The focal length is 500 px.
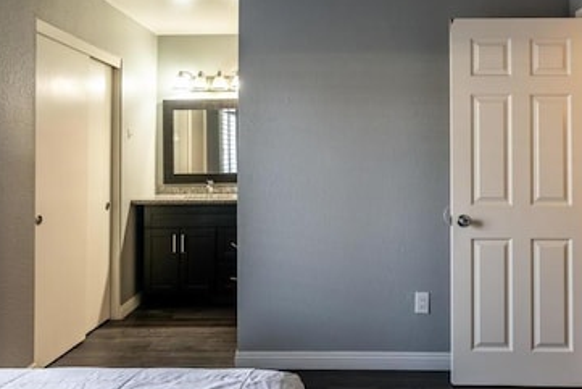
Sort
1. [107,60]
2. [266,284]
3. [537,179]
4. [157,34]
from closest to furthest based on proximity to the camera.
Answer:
[537,179]
[266,284]
[107,60]
[157,34]

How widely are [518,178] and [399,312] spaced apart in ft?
3.46

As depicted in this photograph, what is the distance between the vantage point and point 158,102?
4.80 metres

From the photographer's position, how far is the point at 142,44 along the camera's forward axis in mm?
4455

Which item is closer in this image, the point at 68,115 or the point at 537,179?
the point at 537,179

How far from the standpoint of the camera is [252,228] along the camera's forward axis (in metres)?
3.07

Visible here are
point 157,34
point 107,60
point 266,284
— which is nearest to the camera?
point 266,284

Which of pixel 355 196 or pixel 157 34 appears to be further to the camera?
pixel 157 34

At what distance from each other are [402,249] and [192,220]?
1.98 metres

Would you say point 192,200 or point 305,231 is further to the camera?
point 192,200

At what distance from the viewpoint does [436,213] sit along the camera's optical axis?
290cm

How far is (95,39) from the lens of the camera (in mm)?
3668

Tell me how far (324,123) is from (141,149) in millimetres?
2116

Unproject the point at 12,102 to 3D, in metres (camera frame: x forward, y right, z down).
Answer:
(2.84, -1.46, -0.49)

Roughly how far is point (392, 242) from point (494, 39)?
1.31 meters

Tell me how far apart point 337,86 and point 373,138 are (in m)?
0.38

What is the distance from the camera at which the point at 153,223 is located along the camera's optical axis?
4.32 m

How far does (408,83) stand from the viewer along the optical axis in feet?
9.50

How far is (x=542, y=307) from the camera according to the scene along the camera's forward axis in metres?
2.64

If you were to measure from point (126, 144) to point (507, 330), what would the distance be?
3.15 metres

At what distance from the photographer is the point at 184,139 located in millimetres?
4814

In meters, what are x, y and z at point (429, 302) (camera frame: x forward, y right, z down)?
(2.94, 0.84, 0.65)

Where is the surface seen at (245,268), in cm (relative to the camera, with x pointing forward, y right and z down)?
(308, -25, 44)
